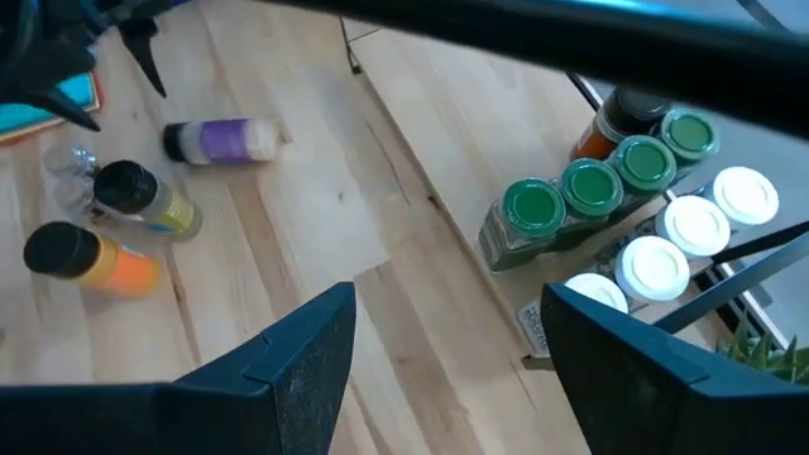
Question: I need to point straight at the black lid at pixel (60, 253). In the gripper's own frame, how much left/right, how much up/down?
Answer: 11.4 inches left, 2.9 inches down

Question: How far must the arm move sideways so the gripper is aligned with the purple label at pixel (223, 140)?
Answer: 8.5 inches left

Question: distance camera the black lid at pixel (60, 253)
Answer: ~12.6 inches

